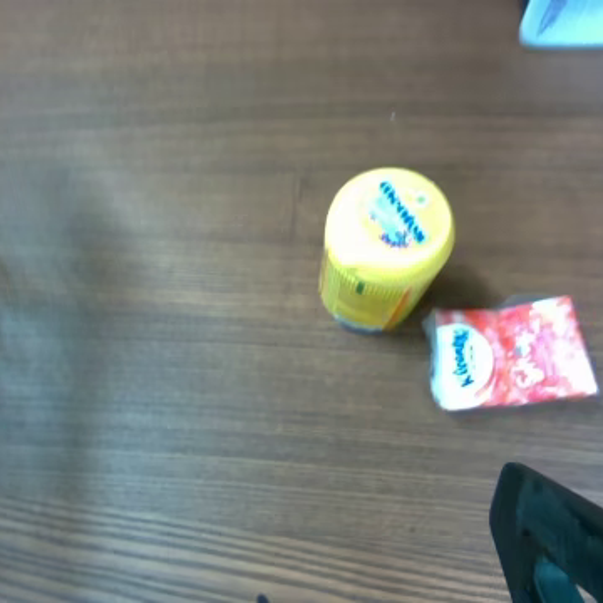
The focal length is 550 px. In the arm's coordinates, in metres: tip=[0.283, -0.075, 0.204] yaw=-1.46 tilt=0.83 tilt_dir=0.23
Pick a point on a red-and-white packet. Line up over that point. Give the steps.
Red-and-white packet: pixel (510, 350)
Going straight down, the gripper lands at: (265, 507)
Error right in the picture ~ 0.126 m
Error up in the picture ~ 0.076 m
Picture right, in the arm's axes = (cos(yaw), sin(yaw)) = (cos(-1.46), sin(-1.46)) = (0.111, -0.994)
Picture up, in the arm's axes = (-sin(yaw), cos(yaw)) = (0.994, 0.111)
Move = error right * picture right + error up * picture up = 0.126 * (0.111, -0.994) + 0.076 * (0.994, 0.111) = (0.090, -0.117) m
New position = tip + move = (0.283, -0.075) + (0.090, -0.117) = (0.373, -0.192) m
Distance to move = sqrt(0.090**2 + (-0.117)**2) = 0.148 m
Lined up already (within 0.02 m)? 0.148 >= 0.02, so no
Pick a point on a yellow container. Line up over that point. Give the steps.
Yellow container: pixel (391, 231)
Going straight down, the gripper lands at: (265, 507)
Error right in the picture ~ 0.060 m
Error up in the picture ~ 0.112 m
Picture right, in the arm's axes = (cos(yaw), sin(yaw)) = (cos(-1.46), sin(-1.46)) = (0.111, -0.994)
Picture up, in the arm's axes = (-sin(yaw), cos(yaw)) = (0.994, 0.111)
Move = error right * picture right + error up * picture up = 0.060 * (0.111, -0.994) + 0.112 * (0.994, 0.111) = (0.118, -0.047) m
New position = tip + move = (0.283, -0.075) + (0.118, -0.047) = (0.401, -0.122) m
Distance to move = sqrt(0.118**2 + (-0.047)**2) = 0.127 m
Lined up already (within 0.02 m)? 0.127 >= 0.02, so no
